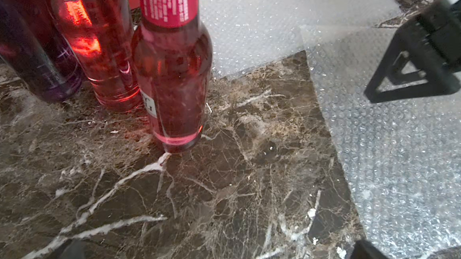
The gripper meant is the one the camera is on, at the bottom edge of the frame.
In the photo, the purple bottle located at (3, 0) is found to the left of the gripper.
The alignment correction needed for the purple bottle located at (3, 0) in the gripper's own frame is 14.7 cm to the left and 6.4 cm up.
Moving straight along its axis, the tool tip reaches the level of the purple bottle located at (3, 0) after 13.2 cm.
